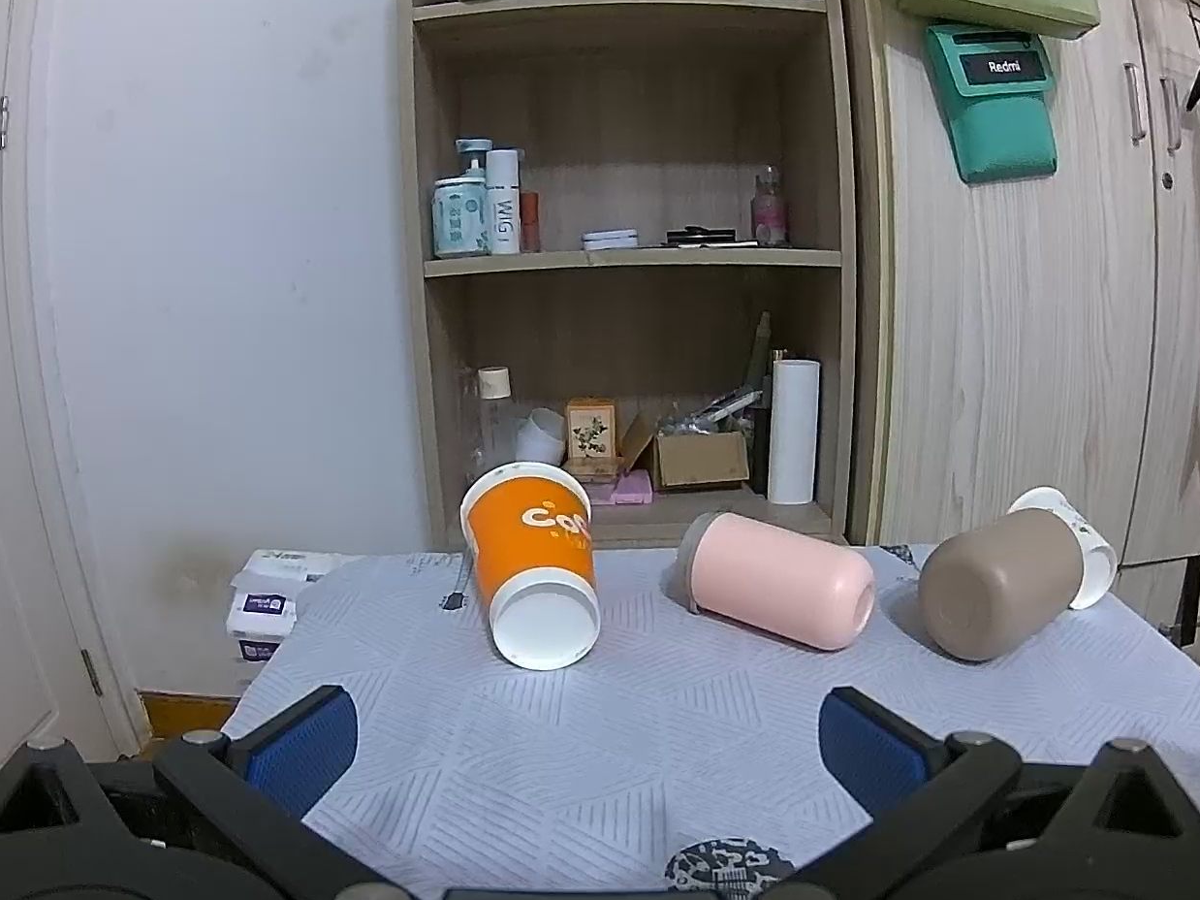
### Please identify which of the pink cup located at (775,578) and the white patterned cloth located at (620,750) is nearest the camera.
Going with the white patterned cloth.

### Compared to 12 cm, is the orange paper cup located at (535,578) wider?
no

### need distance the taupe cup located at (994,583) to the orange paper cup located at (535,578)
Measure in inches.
Somewhere around 10.1 in.

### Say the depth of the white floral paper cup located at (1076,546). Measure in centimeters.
38.8 cm.

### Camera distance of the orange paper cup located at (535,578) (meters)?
Somewhere near 0.388 m.

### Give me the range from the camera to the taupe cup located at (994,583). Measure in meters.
It's roughly 0.355 m from the lens.

